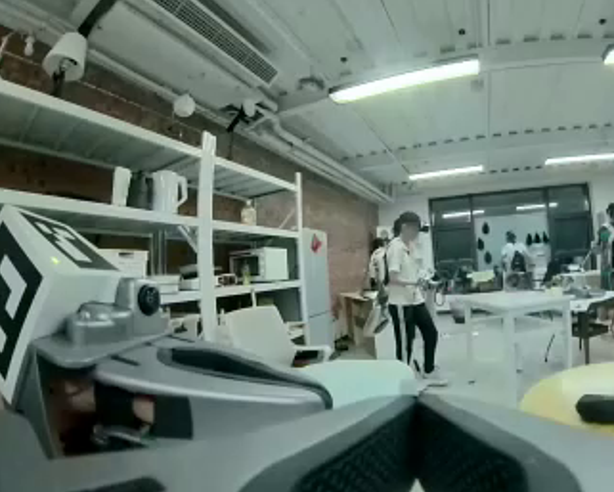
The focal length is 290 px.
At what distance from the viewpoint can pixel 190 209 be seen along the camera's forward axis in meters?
2.509

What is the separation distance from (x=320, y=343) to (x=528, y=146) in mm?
3645

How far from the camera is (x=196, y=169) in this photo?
6.948 ft

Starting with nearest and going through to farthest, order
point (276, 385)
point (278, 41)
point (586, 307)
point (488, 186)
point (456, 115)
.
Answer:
1. point (276, 385)
2. point (586, 307)
3. point (278, 41)
4. point (456, 115)
5. point (488, 186)

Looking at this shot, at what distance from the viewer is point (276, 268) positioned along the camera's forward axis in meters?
2.348

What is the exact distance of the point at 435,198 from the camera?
171.55 inches

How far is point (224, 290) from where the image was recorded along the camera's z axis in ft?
6.310

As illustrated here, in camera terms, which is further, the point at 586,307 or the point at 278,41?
the point at 278,41

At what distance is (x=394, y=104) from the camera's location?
281.9 cm

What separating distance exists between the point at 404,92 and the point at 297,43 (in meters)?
1.252

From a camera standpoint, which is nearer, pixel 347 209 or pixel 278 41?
pixel 278 41

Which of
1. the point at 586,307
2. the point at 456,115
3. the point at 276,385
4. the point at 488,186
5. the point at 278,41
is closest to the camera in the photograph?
the point at 276,385

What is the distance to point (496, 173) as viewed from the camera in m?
3.855

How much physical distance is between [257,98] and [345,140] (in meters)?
1.627

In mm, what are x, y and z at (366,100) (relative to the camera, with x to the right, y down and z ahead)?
(538, -1522, 2810)

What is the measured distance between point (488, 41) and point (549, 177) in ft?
9.864

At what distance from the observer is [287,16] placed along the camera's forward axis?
183.4 centimetres

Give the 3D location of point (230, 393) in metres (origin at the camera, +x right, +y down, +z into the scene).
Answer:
(-0.034, 0.060, 0.118)

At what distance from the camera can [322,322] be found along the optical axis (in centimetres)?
279.5

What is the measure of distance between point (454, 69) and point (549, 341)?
2662mm

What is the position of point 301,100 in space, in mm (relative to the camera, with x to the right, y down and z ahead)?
(-116, -1385, 2706)

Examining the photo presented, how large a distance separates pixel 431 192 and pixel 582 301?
10.349ft

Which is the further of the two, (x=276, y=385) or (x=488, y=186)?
(x=488, y=186)
